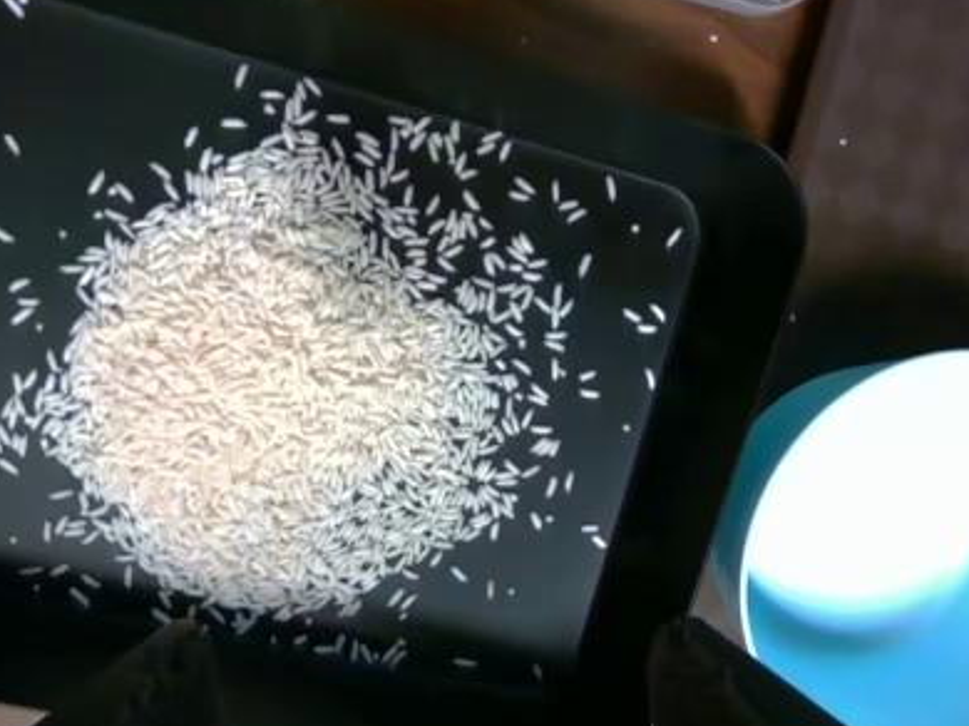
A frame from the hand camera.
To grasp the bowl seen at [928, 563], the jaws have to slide right.
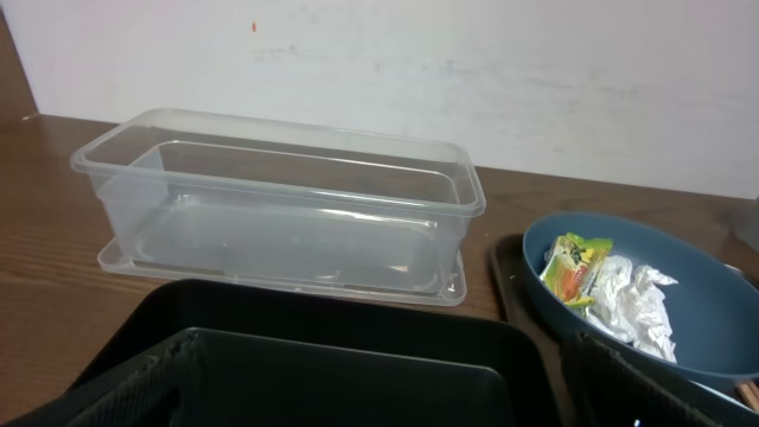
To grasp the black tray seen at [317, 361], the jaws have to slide left.
